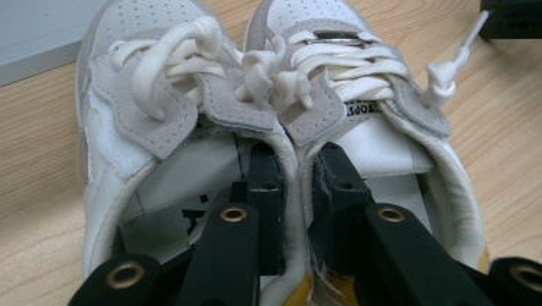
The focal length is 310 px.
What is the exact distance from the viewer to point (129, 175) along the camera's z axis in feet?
0.268

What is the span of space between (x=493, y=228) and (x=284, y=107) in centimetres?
13.5

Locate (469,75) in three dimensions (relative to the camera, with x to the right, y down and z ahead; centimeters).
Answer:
(12.3, -4.8, 19.6)

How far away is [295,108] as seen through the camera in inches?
3.90

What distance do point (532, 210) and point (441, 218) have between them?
9.3 cm

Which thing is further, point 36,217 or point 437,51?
point 437,51

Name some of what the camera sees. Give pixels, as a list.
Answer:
- small white-and-grey lace-up sneakers (269,113)

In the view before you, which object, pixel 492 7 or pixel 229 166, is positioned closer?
pixel 229 166

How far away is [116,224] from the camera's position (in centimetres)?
8.4

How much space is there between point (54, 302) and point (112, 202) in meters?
0.074

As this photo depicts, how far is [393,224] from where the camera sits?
2.69 inches

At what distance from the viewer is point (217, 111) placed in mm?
87

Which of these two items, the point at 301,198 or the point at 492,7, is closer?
the point at 301,198

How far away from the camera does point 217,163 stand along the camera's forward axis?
0.093 meters

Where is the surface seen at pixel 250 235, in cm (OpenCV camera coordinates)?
(-0.4, 1.7, 6.5)

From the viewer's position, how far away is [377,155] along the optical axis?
105 mm

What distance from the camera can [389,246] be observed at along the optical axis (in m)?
0.062

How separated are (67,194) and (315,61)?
12.0cm
